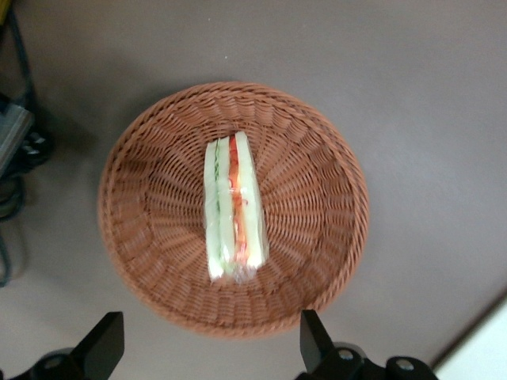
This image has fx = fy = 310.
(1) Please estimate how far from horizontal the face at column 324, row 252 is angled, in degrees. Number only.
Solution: 59
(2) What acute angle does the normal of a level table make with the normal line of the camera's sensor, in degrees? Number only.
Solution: 14
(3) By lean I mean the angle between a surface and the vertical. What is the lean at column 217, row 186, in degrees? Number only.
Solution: 40
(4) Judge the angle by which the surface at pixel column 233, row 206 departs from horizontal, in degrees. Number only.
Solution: 41
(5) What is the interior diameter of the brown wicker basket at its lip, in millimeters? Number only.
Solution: 272
